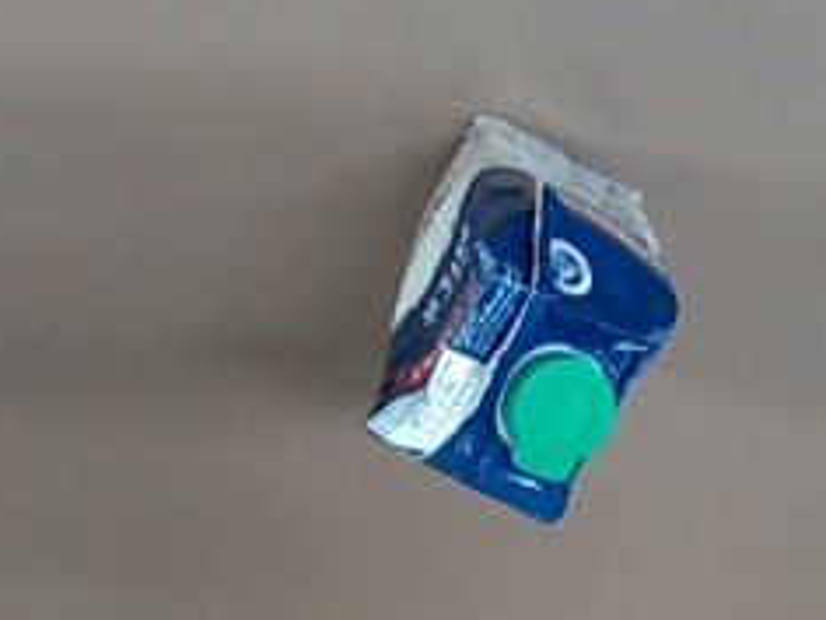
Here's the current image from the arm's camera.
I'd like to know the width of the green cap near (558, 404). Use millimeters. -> 32 mm
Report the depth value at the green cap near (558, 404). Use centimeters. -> 37.7 cm
